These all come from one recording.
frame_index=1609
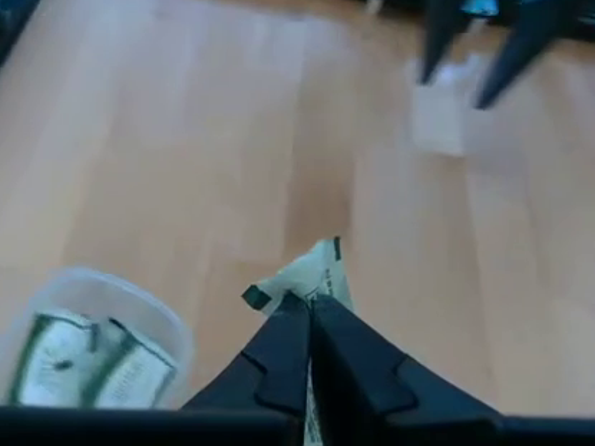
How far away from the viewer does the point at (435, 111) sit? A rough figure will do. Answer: 42 cm, roughly.
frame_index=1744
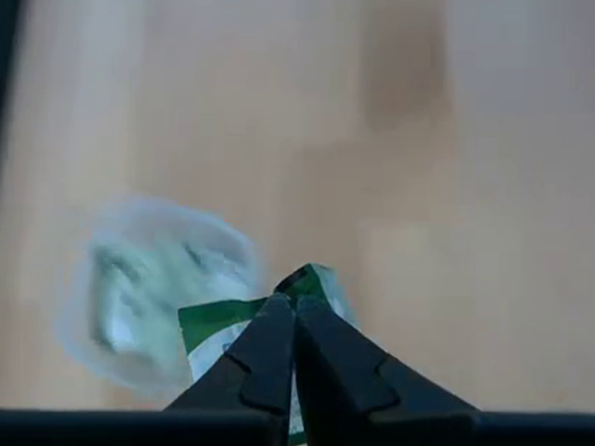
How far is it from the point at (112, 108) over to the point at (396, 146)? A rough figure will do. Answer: That's roughly 18 cm.
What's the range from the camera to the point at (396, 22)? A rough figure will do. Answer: The depth is 28 cm.
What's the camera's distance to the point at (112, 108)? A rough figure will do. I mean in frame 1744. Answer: Roughly 29 cm from the viewpoint.
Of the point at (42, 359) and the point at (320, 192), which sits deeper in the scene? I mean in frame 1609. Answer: The farther one is the point at (320, 192).
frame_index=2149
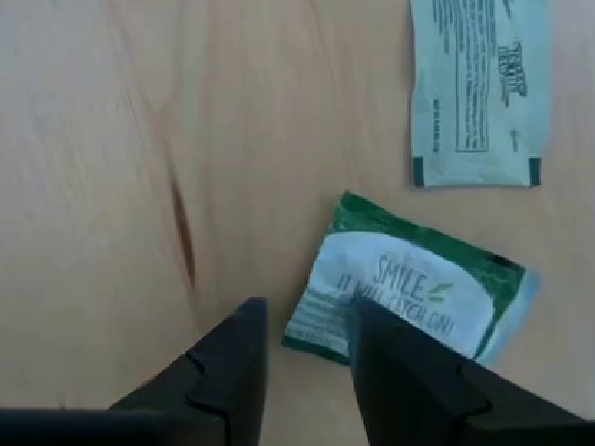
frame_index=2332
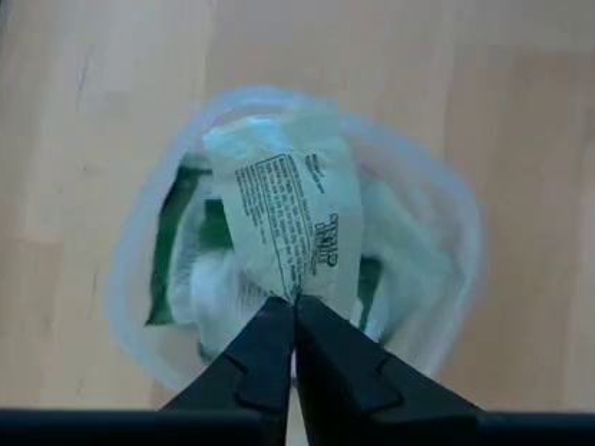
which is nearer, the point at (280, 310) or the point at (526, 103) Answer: The point at (280, 310) is closer to the camera.
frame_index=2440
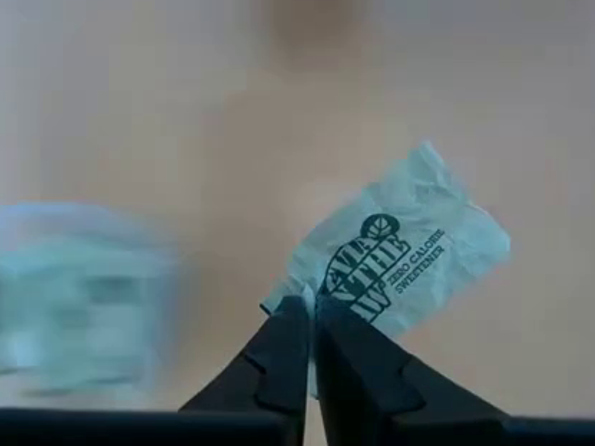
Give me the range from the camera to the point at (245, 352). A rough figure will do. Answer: About 8 cm from the camera.
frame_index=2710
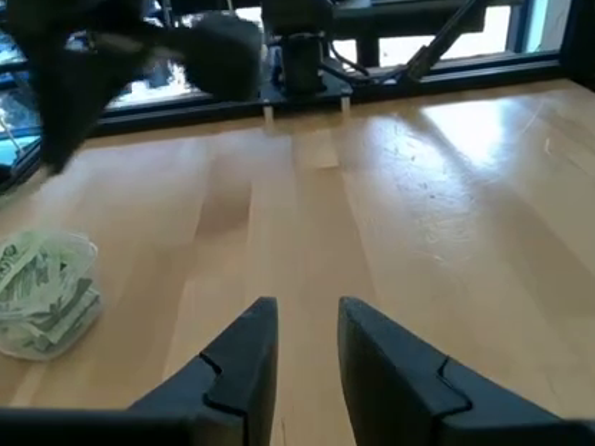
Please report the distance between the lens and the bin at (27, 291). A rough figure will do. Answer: Close to 28 cm.
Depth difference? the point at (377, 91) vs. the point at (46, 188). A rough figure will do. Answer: 15 cm, approximately.
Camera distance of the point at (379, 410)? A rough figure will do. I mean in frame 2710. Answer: About 7 cm.
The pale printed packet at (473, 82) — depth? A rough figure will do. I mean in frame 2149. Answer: About 12 cm from the camera.
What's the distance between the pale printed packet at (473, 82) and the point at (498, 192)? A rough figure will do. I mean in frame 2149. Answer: The distance is about 3 cm.
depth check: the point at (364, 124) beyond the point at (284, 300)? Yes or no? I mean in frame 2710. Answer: yes
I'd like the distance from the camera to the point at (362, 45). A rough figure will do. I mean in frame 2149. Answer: Its depth is about 11 cm.
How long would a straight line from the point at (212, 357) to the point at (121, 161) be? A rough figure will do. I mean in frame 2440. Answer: It comes to 10 cm.
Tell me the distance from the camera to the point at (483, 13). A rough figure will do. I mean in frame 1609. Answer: It's roughly 48 cm from the lens.
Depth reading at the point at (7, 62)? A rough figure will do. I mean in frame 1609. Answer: Estimated at 35 cm.
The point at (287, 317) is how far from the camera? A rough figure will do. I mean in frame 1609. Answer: It's about 9 cm away.
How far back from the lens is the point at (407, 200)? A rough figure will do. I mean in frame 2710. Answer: The point at (407, 200) sits about 44 cm away.
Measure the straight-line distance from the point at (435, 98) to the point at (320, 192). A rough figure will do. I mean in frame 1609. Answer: I'd say 16 cm.
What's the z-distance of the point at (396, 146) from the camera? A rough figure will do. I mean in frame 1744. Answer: Around 26 cm.
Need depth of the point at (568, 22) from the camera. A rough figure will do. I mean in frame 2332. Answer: It's about 17 cm away.
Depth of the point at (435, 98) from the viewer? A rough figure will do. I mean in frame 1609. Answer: Roughly 43 cm.
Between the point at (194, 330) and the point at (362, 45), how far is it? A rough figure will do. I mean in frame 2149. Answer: Just about 8 cm.
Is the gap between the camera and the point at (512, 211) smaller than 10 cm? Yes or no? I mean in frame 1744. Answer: no
